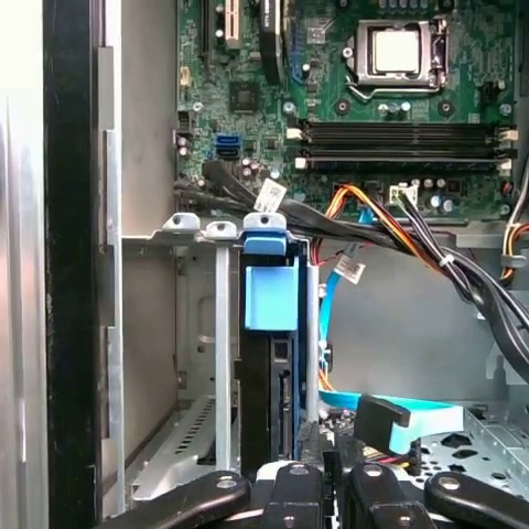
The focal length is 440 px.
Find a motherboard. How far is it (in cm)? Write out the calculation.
Location: (382, 96)
Edge pixels: (177, 111), (513, 111)
Size in the image = 513 - 177 = 336 px
Physical size ≈ 24.0 cm
Depth = focal length * physical size / size in the image = 440 * 24.0 / 336 = 31.4 cm
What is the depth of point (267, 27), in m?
0.244
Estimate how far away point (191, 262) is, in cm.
33.2
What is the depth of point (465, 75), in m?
0.312
